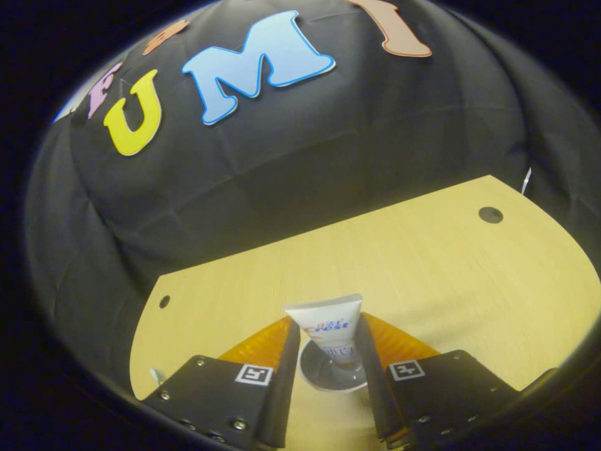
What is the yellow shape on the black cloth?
It is a letter U.

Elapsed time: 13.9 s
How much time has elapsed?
The elapsed time is 13.9 seconds.

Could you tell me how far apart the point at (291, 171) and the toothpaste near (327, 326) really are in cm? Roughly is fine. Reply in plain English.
Approximately 41 centimeters.

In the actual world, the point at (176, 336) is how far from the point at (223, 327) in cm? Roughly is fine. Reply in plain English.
roughly 15 centimeters

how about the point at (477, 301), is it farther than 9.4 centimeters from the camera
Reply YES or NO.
YES

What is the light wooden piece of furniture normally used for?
Working or placing things on

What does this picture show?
A gripper with two jaws holds a white tube over a wooden table, with a black cloth and colorful letters behind it.

